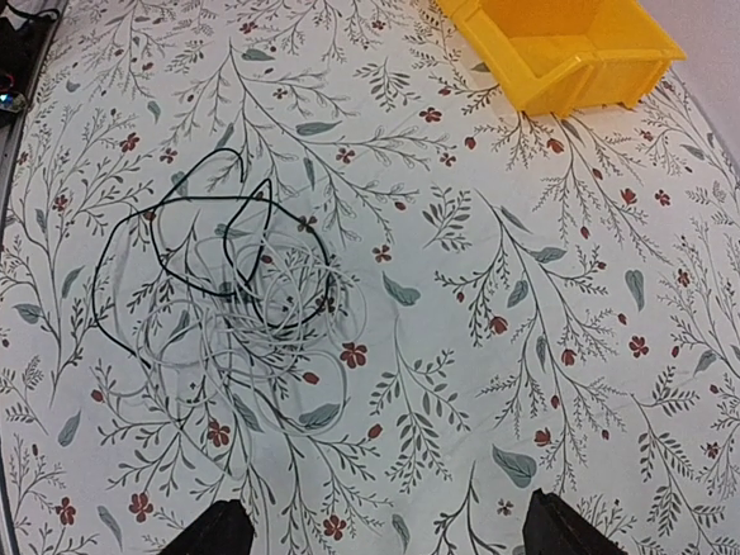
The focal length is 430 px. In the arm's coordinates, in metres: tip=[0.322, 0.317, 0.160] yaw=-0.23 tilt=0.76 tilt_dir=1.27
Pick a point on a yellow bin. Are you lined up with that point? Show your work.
Yellow bin: pixel (545, 56)
Where the gripper would land if lowered straight down: (366, 474)
Error right in the picture ≈ 0.175 m
Error up in the picture ≈ 0.354 m
Picture right, in the arm's axes = (cos(yaw), sin(yaw)) = (cos(-0.23), sin(-0.23)) = (0.974, -0.228)
Picture up, in the arm's axes = (-sin(yaw), cos(yaw)) = (0.228, 0.974)
Move = error right × picture right + error up × picture up = 0.175 × (0.974, -0.228) + 0.354 × (0.228, 0.974) = (0.251, 0.305) m
New position = tip + move = (0.322, 0.317) + (0.251, 0.305) = (0.573, 0.622) m
Length of the move = √(0.251² + 0.305²) = 0.395 m
Lined up (within 0.02 m)? 0.395 ≥ 0.02, so no
